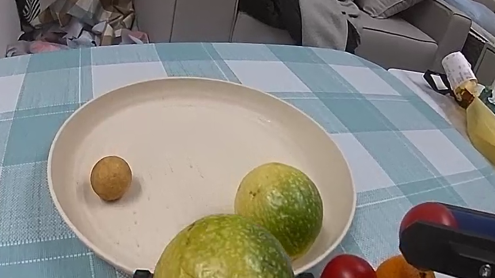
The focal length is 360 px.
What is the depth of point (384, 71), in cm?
53.8
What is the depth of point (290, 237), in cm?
19.6
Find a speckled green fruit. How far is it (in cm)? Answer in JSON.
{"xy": [280, 209], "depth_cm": 19.5}
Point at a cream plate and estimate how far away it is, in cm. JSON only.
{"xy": [95, 127], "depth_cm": 27.9}
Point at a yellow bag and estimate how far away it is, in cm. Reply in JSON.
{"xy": [492, 133], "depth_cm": 57.4}
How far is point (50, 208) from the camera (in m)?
0.233
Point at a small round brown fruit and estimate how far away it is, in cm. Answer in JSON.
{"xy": [111, 177], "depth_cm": 22.6}
